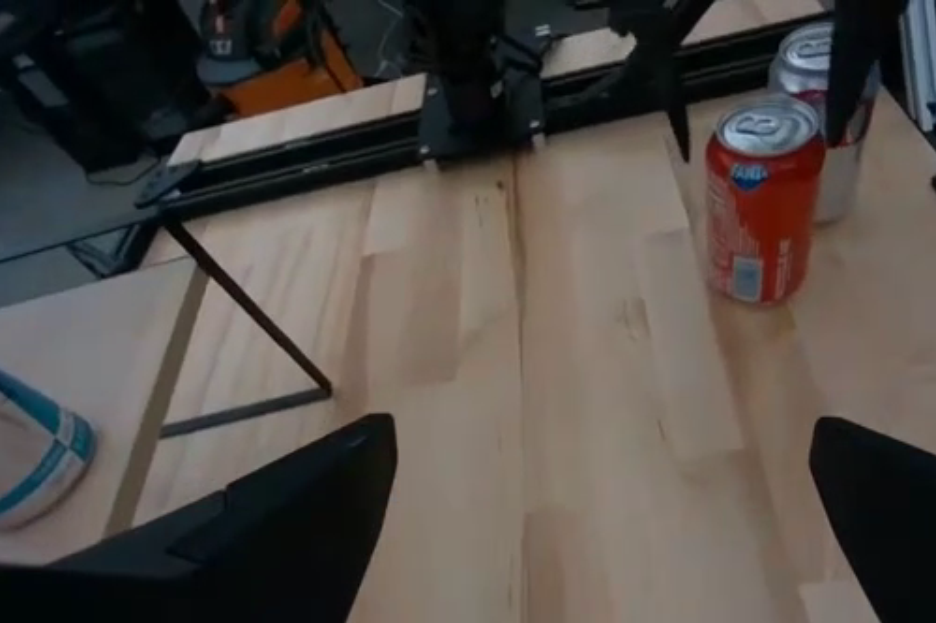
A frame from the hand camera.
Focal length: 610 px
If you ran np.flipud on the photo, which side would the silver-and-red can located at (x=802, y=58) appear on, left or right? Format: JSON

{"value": "right"}

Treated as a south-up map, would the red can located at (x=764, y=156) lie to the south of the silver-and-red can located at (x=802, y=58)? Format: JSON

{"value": "no"}

